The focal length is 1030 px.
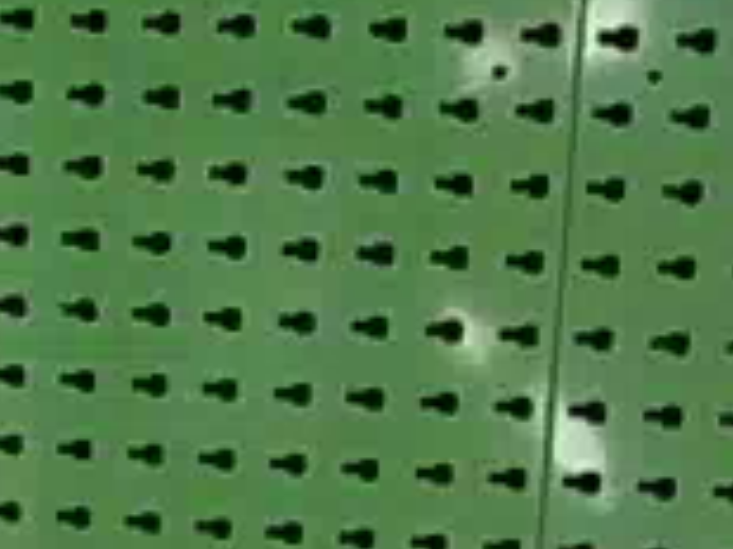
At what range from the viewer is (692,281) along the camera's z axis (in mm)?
738

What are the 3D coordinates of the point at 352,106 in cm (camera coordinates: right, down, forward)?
(-1.2, -11.2, 69.2)

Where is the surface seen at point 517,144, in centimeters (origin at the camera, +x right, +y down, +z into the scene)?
(9.5, -8.7, 70.9)

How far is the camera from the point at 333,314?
2.331 ft

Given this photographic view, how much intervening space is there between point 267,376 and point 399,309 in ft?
0.329

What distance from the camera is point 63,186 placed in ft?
2.210

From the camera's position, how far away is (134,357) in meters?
0.697

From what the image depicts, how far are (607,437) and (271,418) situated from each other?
0.224 meters

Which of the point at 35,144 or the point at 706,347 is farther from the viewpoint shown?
the point at 706,347

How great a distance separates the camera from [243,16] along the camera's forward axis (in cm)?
67.5

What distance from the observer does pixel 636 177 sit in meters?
0.723

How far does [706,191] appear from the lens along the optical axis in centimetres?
73.0

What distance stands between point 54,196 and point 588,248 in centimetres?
35.9

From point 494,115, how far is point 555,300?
0.130 meters

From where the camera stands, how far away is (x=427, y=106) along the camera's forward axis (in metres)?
0.698

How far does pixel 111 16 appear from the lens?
661mm

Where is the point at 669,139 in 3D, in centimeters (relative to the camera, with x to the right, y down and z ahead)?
(19.1, -9.0, 72.2)

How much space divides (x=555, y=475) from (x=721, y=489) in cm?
10.9

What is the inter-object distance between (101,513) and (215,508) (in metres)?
0.080
